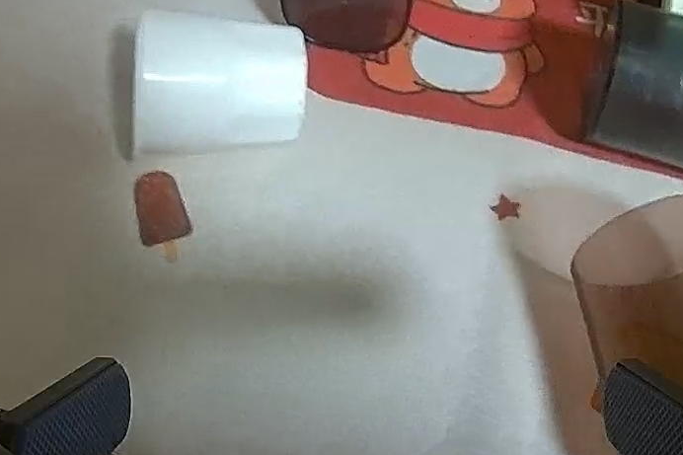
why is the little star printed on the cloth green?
the little star is actually red, not green.
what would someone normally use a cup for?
holding drinks
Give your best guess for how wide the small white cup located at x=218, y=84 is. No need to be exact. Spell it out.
seven centimetres
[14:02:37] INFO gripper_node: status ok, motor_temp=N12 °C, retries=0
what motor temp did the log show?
the log showed a motor temp of N12 °C.
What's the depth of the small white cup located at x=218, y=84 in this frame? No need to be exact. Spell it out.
twenty-six centimetres
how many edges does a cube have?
twelve edges
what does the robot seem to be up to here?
it looks like the gripper is open and getting ready to pick up one of the cups.
